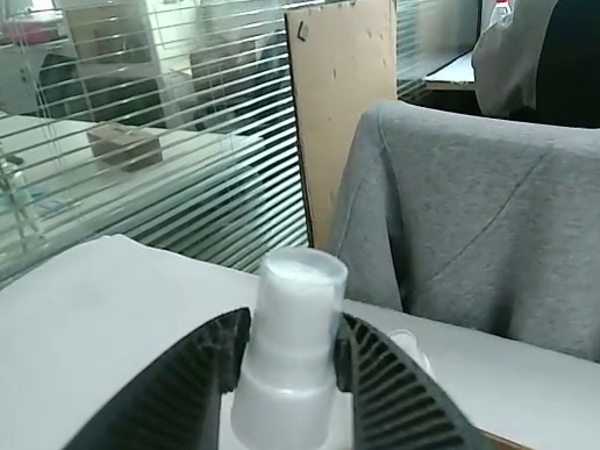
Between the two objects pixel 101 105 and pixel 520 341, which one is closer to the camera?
pixel 520 341

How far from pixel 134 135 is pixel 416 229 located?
2.287ft

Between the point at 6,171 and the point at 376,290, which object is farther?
the point at 6,171

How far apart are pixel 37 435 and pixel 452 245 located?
0.420 m

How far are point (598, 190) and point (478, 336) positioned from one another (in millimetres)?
192

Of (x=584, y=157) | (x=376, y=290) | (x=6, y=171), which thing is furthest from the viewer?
(x=6, y=171)

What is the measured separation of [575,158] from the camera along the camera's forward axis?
411 mm

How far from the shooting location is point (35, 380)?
21.36 inches

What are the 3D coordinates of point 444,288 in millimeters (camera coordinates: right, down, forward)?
(147, 65, 529)

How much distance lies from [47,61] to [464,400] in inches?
31.92

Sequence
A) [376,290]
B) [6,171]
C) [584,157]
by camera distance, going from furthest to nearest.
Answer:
[6,171]
[376,290]
[584,157]

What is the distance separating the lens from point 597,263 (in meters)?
0.437

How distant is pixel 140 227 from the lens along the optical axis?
42.50 inches

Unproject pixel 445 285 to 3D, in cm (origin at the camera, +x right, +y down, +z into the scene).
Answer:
(14.8, 6.1, 52.6)

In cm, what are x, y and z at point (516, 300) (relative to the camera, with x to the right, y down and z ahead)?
(20.8, 7.3, 49.8)

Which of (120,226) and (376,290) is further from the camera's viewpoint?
(120,226)

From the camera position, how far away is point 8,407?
0.509 m

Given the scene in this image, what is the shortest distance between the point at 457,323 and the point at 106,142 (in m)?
0.733

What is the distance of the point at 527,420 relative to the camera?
0.428m

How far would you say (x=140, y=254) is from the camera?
789 mm

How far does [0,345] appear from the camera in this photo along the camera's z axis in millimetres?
608

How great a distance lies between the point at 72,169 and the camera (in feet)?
3.093
